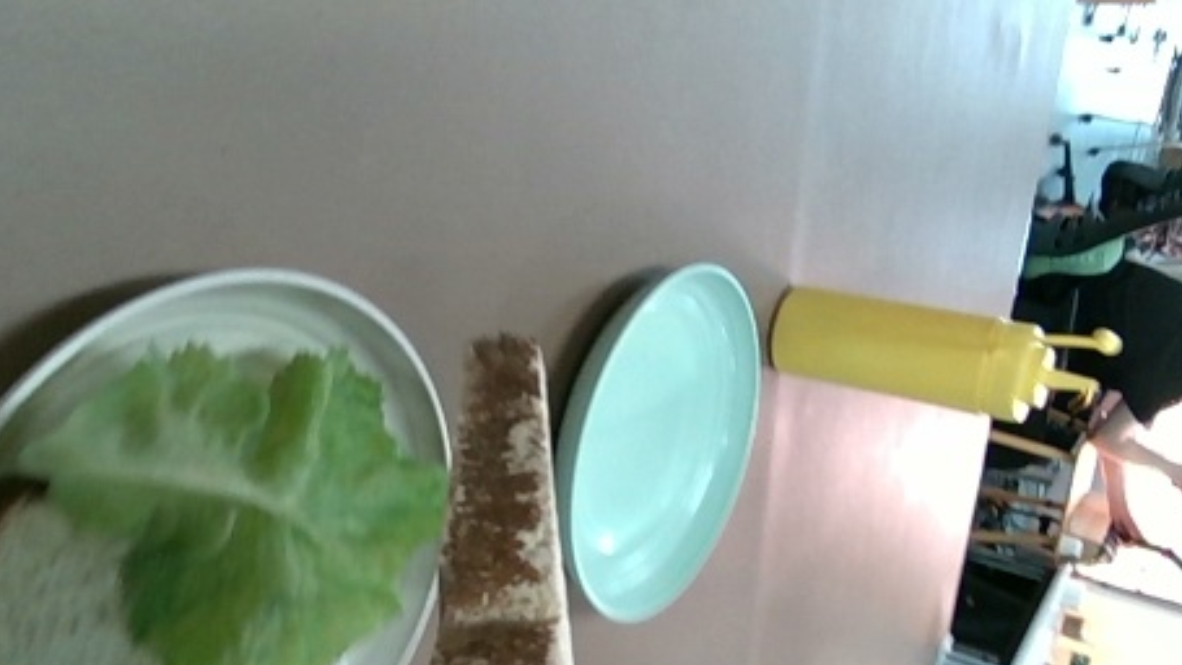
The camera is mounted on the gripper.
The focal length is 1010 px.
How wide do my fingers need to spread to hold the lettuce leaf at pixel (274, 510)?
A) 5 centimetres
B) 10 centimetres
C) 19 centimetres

B

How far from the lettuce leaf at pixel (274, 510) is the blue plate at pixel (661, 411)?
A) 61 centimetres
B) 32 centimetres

B

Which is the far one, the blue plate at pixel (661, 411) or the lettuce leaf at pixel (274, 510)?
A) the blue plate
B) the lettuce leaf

A

